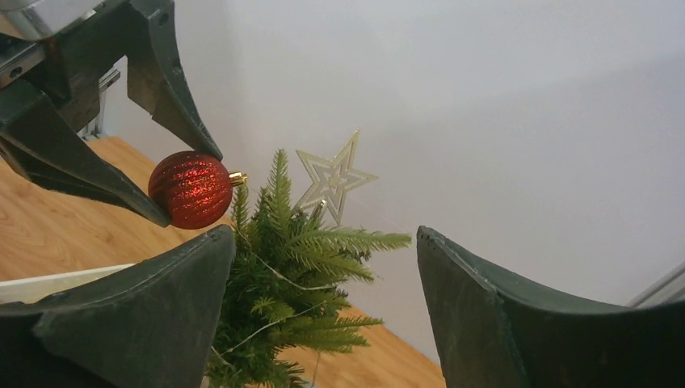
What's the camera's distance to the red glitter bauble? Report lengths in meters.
0.231
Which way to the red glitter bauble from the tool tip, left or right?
left
